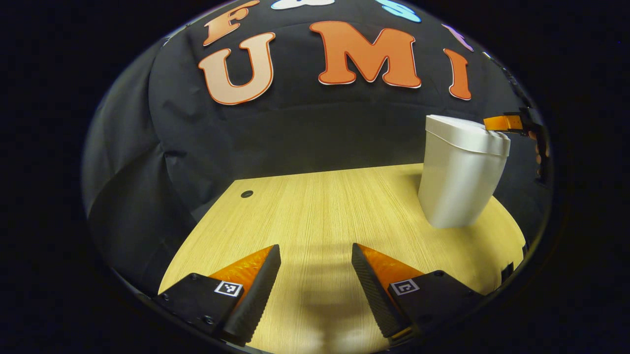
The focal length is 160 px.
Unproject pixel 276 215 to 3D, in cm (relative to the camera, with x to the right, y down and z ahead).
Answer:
(-11.7, 12.2, 46.5)

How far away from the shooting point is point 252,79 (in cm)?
39.0

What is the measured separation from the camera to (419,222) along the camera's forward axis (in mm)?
357

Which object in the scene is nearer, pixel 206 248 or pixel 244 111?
pixel 206 248

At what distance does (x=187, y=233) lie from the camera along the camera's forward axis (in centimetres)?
49.5

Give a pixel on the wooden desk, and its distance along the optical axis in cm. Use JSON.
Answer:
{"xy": [315, 206], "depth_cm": 47.8}

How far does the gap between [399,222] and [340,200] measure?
197 mm

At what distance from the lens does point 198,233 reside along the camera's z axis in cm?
39.3

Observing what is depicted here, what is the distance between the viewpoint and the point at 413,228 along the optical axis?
0.343m

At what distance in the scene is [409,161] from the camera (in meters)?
0.615

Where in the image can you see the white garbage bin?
(460, 177)

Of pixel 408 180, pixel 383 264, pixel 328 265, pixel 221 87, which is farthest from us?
pixel 408 180

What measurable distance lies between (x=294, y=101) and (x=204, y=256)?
608 mm

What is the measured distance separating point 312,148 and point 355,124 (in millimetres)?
191

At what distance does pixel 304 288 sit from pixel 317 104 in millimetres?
574

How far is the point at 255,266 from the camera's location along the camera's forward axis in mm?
102

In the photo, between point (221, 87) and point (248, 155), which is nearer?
point (221, 87)

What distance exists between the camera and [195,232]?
1.299 feet

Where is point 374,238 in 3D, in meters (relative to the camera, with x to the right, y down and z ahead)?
(0.142, 0.157, 0.331)
